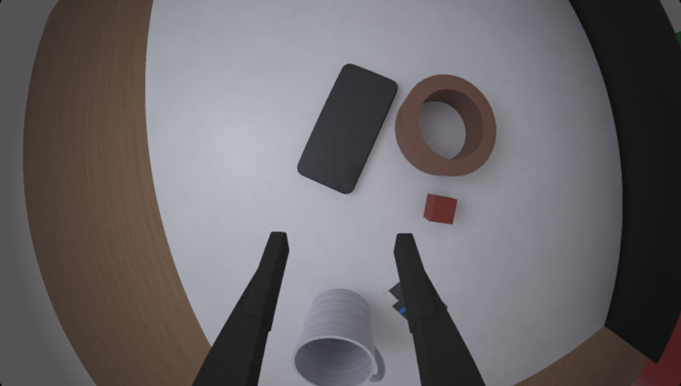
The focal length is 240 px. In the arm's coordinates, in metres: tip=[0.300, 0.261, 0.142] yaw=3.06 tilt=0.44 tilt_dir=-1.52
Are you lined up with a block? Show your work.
Block: at (440, 209)
Where the gripper would land: (351, 199)
Gap right in the image ≈ 0.101 m
Gap up in the image ≈ -0.007 m
Image right, in the arm's axes = (cos(yaw), sin(yaw)) = (cos(3.06), sin(3.06)) = (-0.997, 0.082)
Image up, in the arm's axes = (-sin(yaw), cos(yaw)) = (-0.082, -0.997)
Move = gap right × image right + gap up × image up = 0.101 × (-0.997, 0.082) + (-0.007) × (-0.082, -0.997) = (-0.100, 0.015) m
New position = tip + move = (0.300, 0.261) + (-0.100, 0.015) = (0.200, 0.276) m
Distance to move = √((-0.100)² + 0.015²) = 0.101 m
Lined up (within 0.02 m)? 0.101 ≥ 0.02, so no
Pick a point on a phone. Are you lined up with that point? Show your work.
Phone: at (347, 128)
Where the gripper would land: (351, 199)
Gap right in the image ≈ -0.006 m
Gap up in the image ≈ 0.083 m
Image right, in the arm's axes = (cos(yaw), sin(yaw)) = (cos(3.06), sin(3.06)) = (-0.997, 0.082)
Image up, in the arm's axes = (-sin(yaw), cos(yaw)) = (-0.082, -0.997)
Move = gap right × image right + gap up × image up = -0.006 × (-0.997, 0.082) + 0.083 × (-0.082, -0.997) = (-0.001, -0.083) m
New position = tip + move = (0.300, 0.261) + (-0.001, -0.083) = (0.299, 0.178) m
Distance to move = √((-0.001)² + (-0.083)²) = 0.083 m
Lined up (within 0.02 m)? 0.083 ≥ 0.02, so no
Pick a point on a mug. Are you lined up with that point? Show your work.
Mug: at (336, 354)
Where the gripper would land: (351, 199)
Gap right in the image ≈ -0.014 m
Gap up in the image ≈ -0.200 m
Image right, in the arm's axes = (cos(yaw), sin(yaw)) = (cos(3.06), sin(3.06)) = (-0.997, 0.082)
Image up, in the arm's axes = (-sin(yaw), cos(yaw)) = (-0.082, -0.997)
Move = gap right × image right + gap up × image up = -0.014 × (-0.997, 0.082) + (-0.200) × (-0.082, -0.997) = (0.030, 0.198) m
New position = tip + move = (0.300, 0.261) + (0.030, 0.198) = (0.330, 0.459) m
Distance to move = √(0.030² + 0.198²) = 0.200 m
Lined up (within 0.02 m)? 0.200 ≥ 0.02, so no
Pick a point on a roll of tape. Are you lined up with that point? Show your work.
Roll of tape: at (470, 117)
Where the gripper would land: (351, 199)
Gap right in the image ≈ 0.141 m
Gap up in the image ≈ 0.102 m
Image right, in the arm's axes = (cos(yaw), sin(yaw)) = (cos(3.06), sin(3.06)) = (-0.997, 0.082)
Image up, in the arm's axes = (-sin(yaw), cos(yaw)) = (-0.082, -0.997)
Move = gap right × image right + gap up × image up = 0.141 × (-0.997, 0.082) + 0.102 × (-0.082, -0.997) = (-0.149, -0.090) m
New position = tip + move = (0.300, 0.261) + (-0.149, -0.090) = (0.151, 0.171) m
Distance to move = √((-0.149)² + (-0.090)²) = 0.174 m
Lined up (within 0.02 m)? 0.174 ≥ 0.02, so no
